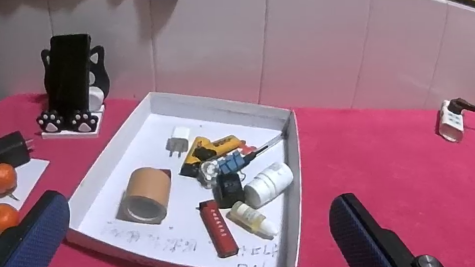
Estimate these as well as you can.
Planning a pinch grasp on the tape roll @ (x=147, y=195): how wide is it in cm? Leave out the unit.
5.0
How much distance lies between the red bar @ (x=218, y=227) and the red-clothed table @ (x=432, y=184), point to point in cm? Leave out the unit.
35.1
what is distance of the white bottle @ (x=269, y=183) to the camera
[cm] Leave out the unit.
37.3
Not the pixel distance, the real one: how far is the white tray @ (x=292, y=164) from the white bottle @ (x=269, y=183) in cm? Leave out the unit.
6.9
